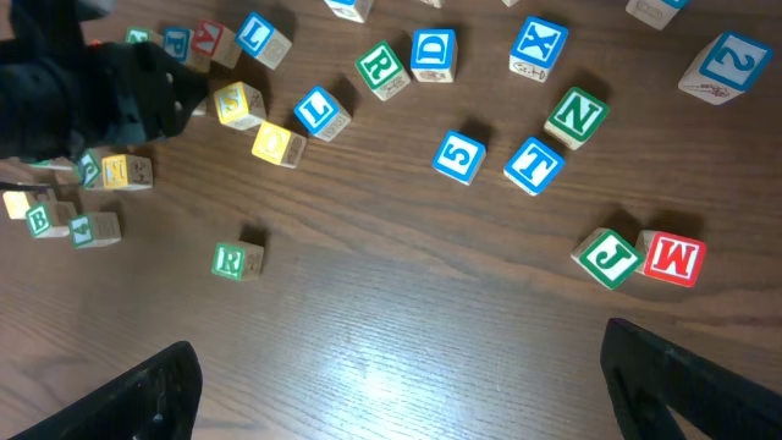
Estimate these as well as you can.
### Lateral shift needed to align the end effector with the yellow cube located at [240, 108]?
129 mm to the left

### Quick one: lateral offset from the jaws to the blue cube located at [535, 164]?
103 mm to the right

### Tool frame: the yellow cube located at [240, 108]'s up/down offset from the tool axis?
16 mm up

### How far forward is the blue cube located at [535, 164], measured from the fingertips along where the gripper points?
Around 196 mm

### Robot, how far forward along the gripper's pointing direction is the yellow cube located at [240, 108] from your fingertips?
Around 278 mm

